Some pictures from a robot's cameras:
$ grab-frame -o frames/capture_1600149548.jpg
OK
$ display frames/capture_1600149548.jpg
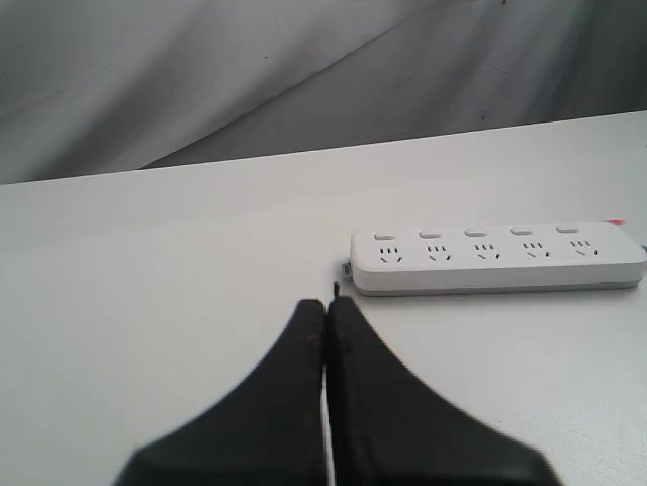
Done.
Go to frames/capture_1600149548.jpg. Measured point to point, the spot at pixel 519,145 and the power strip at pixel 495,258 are 35.9 centimeters apart.
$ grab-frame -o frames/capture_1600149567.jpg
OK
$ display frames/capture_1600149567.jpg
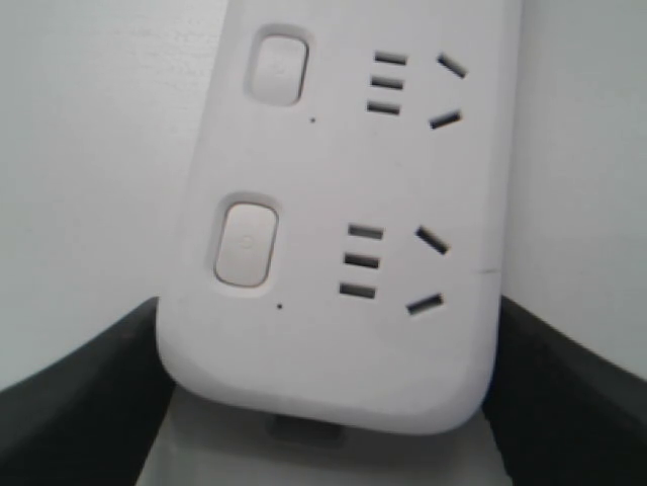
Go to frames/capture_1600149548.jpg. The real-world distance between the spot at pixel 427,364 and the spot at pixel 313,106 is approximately 79.3 centimeters.
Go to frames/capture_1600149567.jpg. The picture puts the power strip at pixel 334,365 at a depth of 9.3 centimeters.
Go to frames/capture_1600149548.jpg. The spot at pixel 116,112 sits 94.1 centimeters from the camera.
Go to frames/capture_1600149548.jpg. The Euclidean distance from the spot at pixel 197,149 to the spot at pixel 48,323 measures 66.2 centimeters.
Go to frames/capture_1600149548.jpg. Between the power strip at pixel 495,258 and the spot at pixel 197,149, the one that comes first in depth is the power strip at pixel 495,258.
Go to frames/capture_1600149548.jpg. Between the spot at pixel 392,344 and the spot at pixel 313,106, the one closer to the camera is the spot at pixel 392,344.
